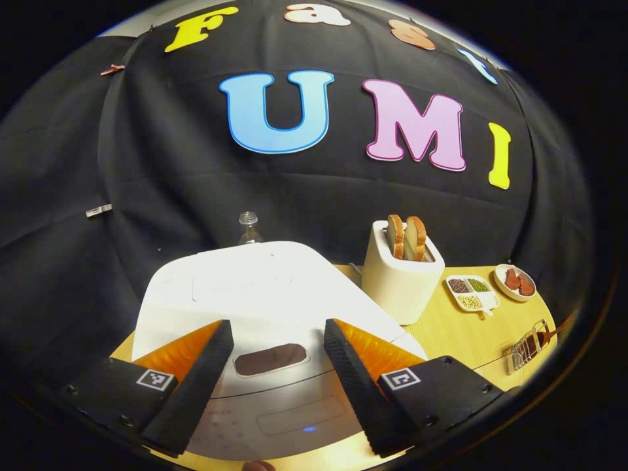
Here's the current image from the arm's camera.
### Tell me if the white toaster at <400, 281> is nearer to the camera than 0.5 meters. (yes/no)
Yes

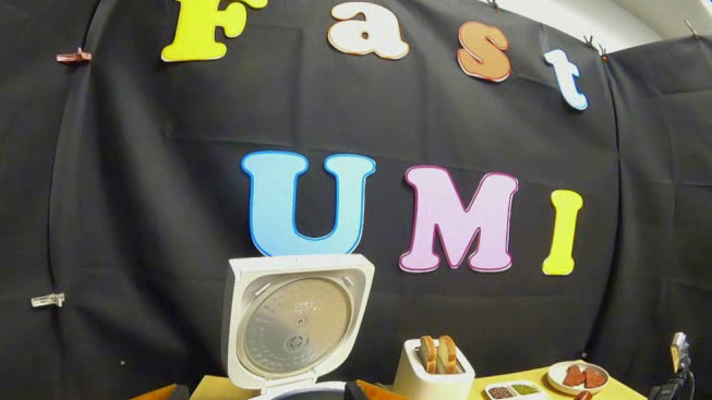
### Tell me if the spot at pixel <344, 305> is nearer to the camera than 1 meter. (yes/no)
Yes

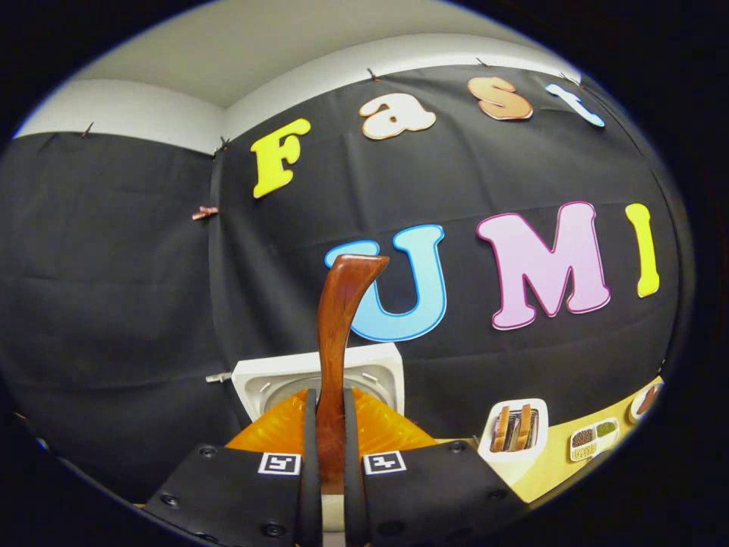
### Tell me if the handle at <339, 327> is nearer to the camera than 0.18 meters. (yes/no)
Yes

